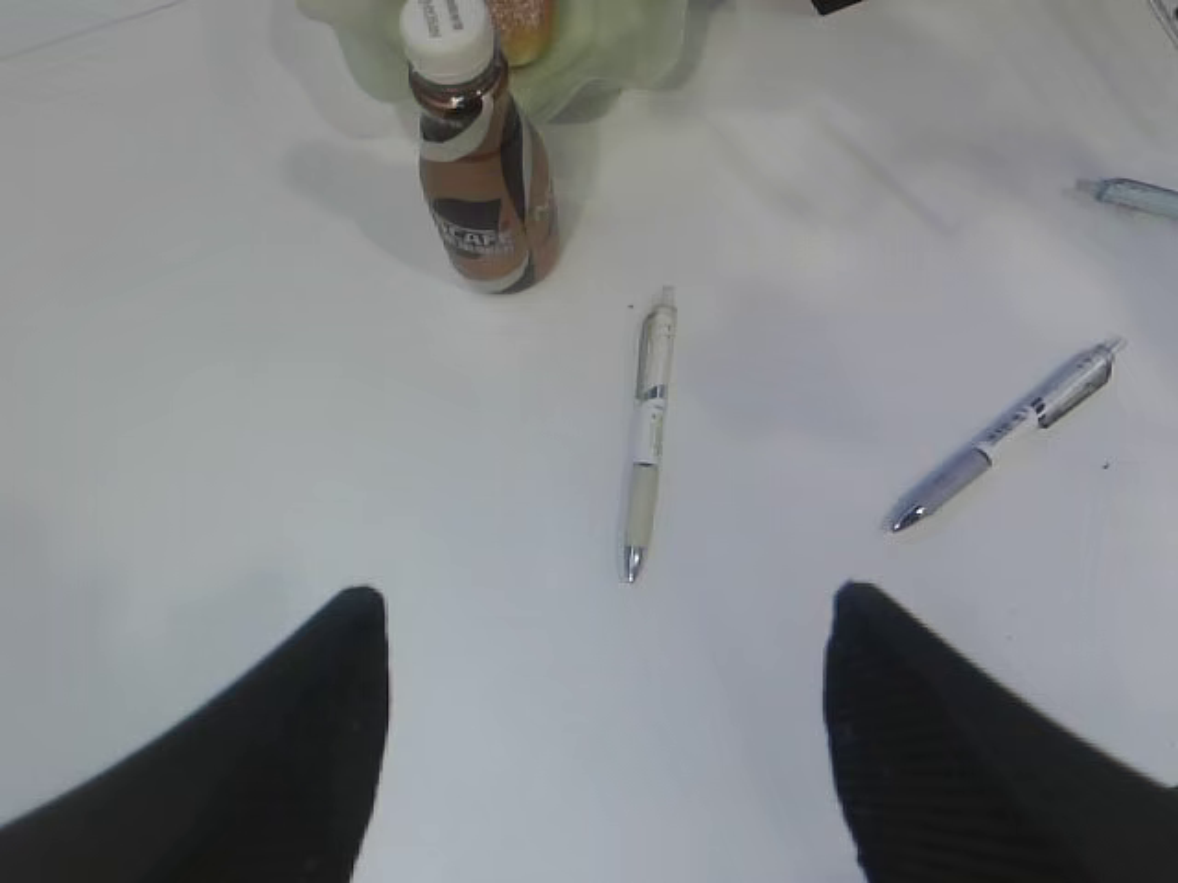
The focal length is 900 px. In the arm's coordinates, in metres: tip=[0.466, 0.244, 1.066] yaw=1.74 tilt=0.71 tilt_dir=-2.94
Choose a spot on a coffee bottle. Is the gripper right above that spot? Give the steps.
Coffee bottle: pixel (485, 157)
Where the gripper would land: (614, 711)
Error right in the image ≈ -0.052 m
Error up in the image ≈ 0.208 m
Image right, in the arm's axes = (cos(yaw), sin(yaw)) = (cos(1.74), sin(1.74)) = (-0.168, 0.986)
Image up, in the arm's axes = (-sin(yaw), cos(yaw)) = (-0.986, -0.168)
Move = error right · image right + error up · image up = -0.052 · (-0.168, 0.986) + 0.208 · (-0.986, -0.168) = (-0.196, -0.086) m
Goal = tip + move = (0.466, 0.244) + (-0.196, -0.086) = (0.270, 0.158) m
Distance to move = √((-0.196)² + (-0.086)²) = 0.214 m
Lined up (within 0.02 m)? 0.214 ≥ 0.02, so no
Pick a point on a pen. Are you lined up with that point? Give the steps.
Pen: pixel (1086, 372)
Where the gripper would land: (614, 711)
Error right in the image ≈ 0.220 m
Error up in the image ≈ 0.152 m
Image right, in the arm's axes = (cos(yaw), sin(yaw)) = (cos(1.74), sin(1.74)) = (-0.168, 0.986)
Image up, in the arm's axes = (-sin(yaw), cos(yaw)) = (-0.986, -0.168)
Move = error right · image right + error up · image up = 0.220 · (-0.168, 0.986) + 0.152 · (-0.986, -0.168) = (-0.187, 0.191) m
Goal = tip + move = (0.466, 0.244) + (-0.187, 0.191) = (0.279, 0.435) m
Distance to move = √((-0.187)² + 0.191²) = 0.267 m
Lined up (within 0.02 m)? 0.267 ≥ 0.02, so no
